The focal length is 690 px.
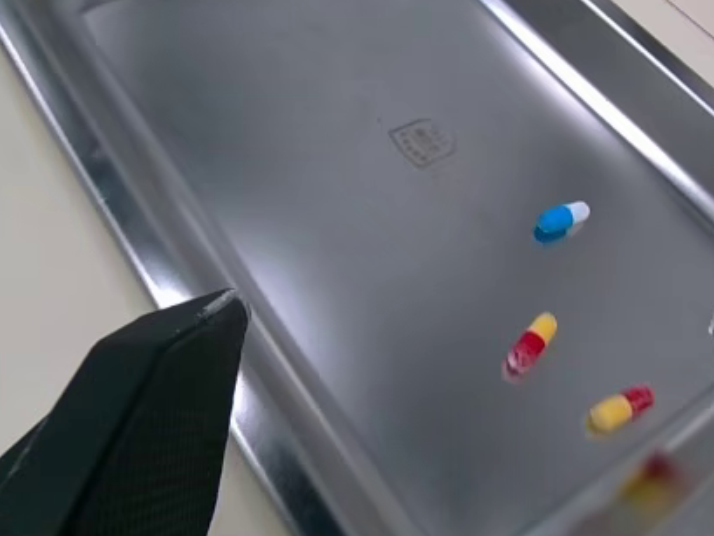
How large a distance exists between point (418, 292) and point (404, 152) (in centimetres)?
5.9

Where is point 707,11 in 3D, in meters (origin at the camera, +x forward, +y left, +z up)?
(0.325, -0.177, 0.130)

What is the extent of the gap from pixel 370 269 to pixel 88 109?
0.101m

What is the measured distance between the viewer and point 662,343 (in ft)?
0.703

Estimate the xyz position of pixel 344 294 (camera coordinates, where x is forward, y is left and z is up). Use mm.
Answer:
(212, 4, -8)

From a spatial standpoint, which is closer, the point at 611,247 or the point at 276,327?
the point at 276,327

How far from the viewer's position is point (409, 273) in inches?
8.62

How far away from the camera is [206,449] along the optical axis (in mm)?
86

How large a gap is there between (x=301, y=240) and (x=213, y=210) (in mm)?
30

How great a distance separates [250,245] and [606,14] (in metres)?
0.167

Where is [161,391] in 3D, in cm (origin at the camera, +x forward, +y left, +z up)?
(7.3, 2.0, -1.3)

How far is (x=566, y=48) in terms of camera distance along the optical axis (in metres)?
0.281

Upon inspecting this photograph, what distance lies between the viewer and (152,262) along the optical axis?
188mm

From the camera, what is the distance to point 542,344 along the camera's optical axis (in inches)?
7.85

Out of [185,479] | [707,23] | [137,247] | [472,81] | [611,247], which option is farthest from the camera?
[707,23]

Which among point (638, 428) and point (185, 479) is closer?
point (185, 479)

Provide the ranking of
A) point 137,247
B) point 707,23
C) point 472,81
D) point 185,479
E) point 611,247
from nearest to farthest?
point 185,479
point 137,247
point 611,247
point 472,81
point 707,23

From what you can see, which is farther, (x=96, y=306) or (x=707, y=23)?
(x=707, y=23)

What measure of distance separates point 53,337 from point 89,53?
11.2 centimetres

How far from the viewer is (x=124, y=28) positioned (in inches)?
10.46

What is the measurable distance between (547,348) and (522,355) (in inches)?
0.60

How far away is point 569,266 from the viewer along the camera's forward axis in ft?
0.747

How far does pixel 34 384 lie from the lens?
189 mm
